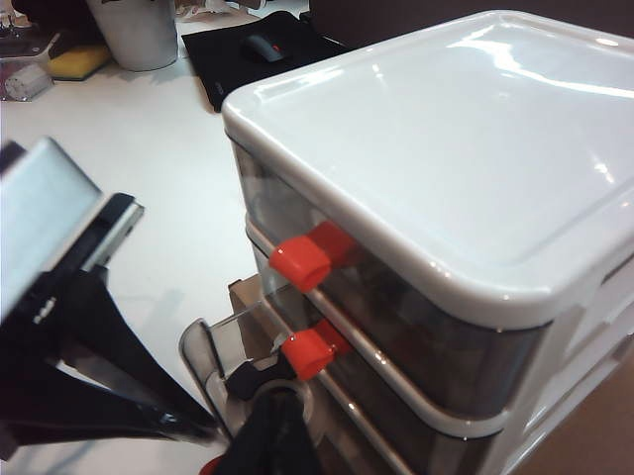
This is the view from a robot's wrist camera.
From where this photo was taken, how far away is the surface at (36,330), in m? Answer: I'd say 0.178 metres.
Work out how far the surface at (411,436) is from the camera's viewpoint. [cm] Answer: 14.4 centimetres or so.
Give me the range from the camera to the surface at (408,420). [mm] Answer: The camera is 141 millimetres from the surface at (408,420).
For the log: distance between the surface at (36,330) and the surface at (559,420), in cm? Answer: ~23.7 centimetres
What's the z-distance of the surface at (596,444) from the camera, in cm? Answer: Roughly 21.5 centimetres.
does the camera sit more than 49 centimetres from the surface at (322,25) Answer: Yes.
